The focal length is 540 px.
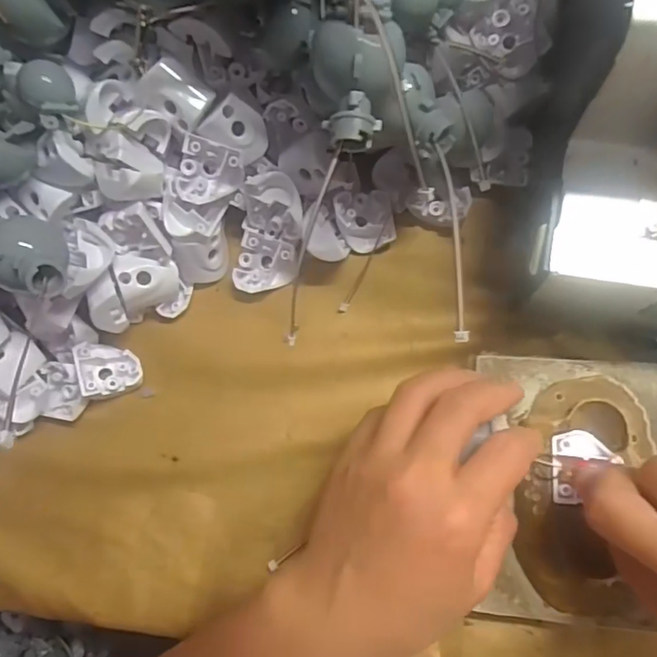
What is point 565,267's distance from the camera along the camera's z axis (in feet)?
0.692

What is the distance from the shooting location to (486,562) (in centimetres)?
21.4

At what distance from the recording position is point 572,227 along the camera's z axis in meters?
0.213

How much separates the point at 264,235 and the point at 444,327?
0.110 metres

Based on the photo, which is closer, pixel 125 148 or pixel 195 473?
pixel 125 148

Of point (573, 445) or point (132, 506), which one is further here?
point (132, 506)

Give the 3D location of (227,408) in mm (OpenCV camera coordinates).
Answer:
(-55, 43, 296)

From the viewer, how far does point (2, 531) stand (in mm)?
302

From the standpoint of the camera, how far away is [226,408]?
296 millimetres

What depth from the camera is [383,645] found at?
0.201 meters

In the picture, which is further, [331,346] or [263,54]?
[331,346]

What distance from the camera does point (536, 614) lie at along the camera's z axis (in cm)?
23.7

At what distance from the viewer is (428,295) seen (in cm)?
29.7

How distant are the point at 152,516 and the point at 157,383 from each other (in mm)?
72

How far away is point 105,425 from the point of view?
0.304 m

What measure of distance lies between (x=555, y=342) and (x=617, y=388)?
39 mm

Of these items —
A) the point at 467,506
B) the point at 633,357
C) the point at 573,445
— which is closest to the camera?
the point at 467,506

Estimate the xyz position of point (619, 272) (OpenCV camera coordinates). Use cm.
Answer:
(11.2, -2.1, 20.9)

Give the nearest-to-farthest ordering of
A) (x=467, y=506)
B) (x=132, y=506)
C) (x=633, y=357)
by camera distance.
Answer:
(x=467, y=506) < (x=633, y=357) < (x=132, y=506)

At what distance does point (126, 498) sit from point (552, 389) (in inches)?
9.02

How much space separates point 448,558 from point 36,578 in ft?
0.760

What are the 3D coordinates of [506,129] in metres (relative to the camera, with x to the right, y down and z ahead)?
(0.093, -0.104, 0.284)

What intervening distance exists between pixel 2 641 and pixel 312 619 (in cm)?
49.3
